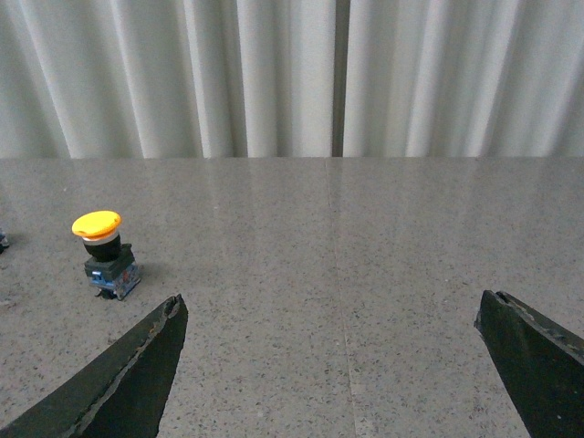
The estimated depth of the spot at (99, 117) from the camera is 67.5 cm.
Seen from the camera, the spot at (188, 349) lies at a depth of 28.9 cm.
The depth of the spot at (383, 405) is 24.5 cm.
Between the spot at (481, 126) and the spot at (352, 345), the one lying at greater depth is the spot at (481, 126).
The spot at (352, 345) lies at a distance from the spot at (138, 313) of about 18.9 cm.
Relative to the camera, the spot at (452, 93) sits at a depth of 64.1 cm.
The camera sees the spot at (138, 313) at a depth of 32.3 cm.
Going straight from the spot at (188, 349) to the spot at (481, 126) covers 62.0 cm.
